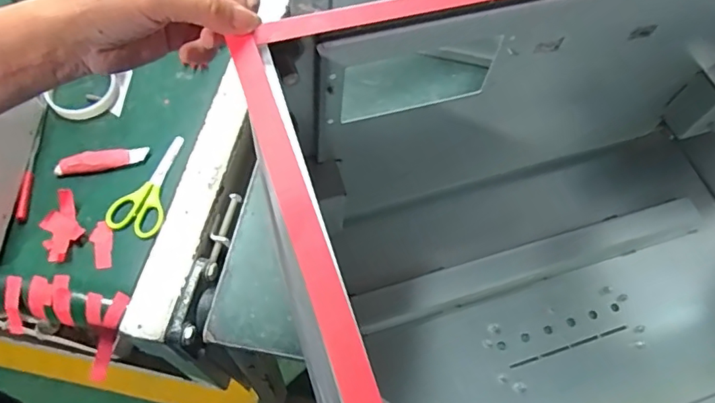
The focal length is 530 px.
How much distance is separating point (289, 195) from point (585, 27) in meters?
0.29

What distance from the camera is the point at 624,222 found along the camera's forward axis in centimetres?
62.4

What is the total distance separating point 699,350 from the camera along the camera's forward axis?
568 millimetres

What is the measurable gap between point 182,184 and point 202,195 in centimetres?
2.7

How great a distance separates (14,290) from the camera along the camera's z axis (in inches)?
22.18

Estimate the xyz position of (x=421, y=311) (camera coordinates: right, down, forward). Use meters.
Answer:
(0.067, 0.114, 0.554)

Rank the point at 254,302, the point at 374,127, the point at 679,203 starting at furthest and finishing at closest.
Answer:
the point at 679,203, the point at 254,302, the point at 374,127

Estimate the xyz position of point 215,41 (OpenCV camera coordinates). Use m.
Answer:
(-0.082, -0.093, 0.309)

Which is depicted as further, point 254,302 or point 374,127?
point 254,302

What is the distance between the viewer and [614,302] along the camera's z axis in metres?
0.59

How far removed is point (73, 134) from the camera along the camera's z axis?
655 millimetres

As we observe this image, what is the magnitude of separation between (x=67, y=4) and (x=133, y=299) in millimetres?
349

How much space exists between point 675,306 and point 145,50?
0.59m

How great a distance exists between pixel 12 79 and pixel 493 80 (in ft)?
1.11

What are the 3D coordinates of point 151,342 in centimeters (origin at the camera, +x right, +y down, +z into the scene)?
(-20.6, 14.1, 53.4)

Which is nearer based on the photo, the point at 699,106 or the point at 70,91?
the point at 699,106

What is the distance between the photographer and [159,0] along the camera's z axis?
276 millimetres

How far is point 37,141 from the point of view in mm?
646

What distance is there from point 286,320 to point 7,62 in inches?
13.88

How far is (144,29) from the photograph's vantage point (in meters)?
0.29

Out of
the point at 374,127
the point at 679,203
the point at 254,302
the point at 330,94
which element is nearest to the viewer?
the point at 330,94

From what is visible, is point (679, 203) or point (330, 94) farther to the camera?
point (679, 203)

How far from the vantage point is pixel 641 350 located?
564 millimetres
